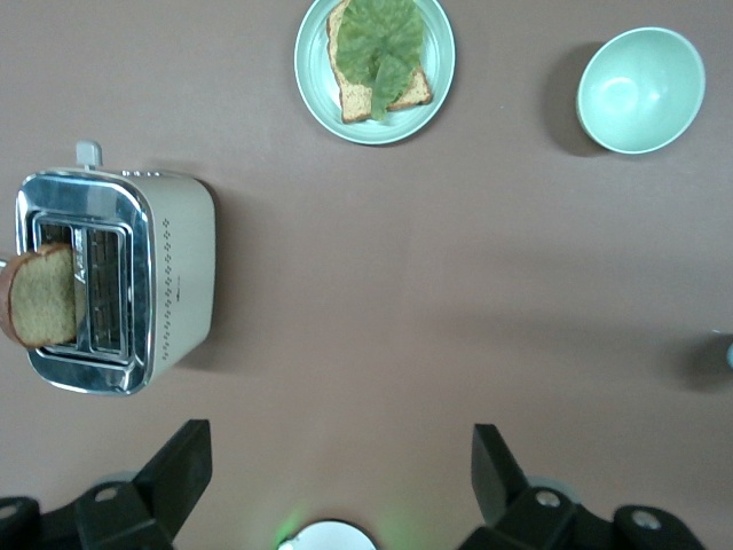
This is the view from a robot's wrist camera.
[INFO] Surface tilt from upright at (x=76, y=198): 89°
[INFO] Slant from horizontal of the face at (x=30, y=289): 72°
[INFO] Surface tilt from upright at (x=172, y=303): 2°
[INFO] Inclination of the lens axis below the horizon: 77°
